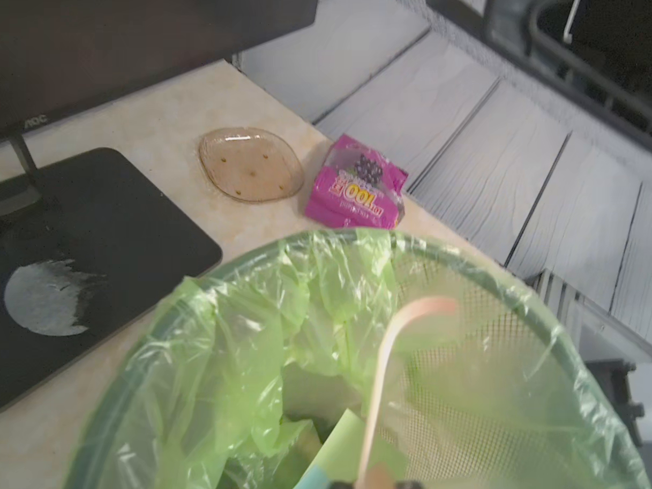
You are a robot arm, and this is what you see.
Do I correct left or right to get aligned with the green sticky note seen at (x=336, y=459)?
It's left for the green sticky note seen at (x=336, y=459).
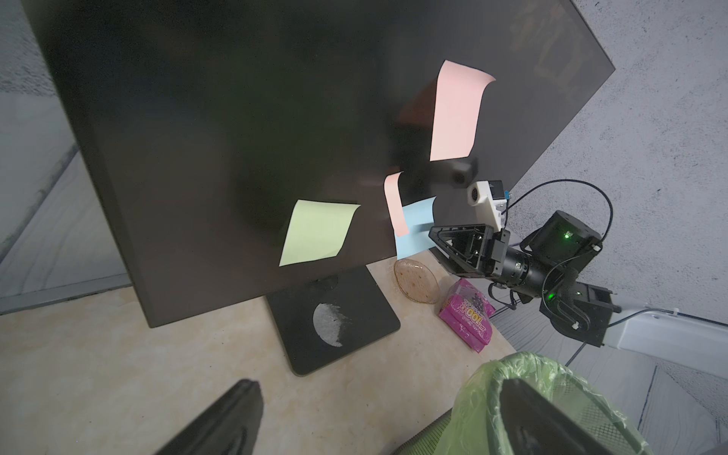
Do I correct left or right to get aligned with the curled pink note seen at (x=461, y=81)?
It's right for the curled pink note seen at (x=461, y=81).
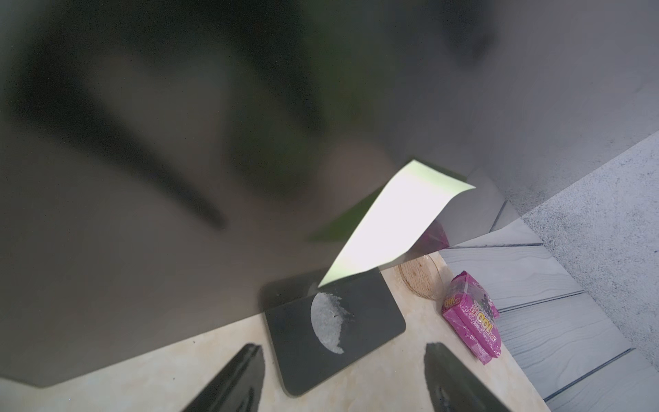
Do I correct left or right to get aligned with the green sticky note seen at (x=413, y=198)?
It's right for the green sticky note seen at (x=413, y=198).
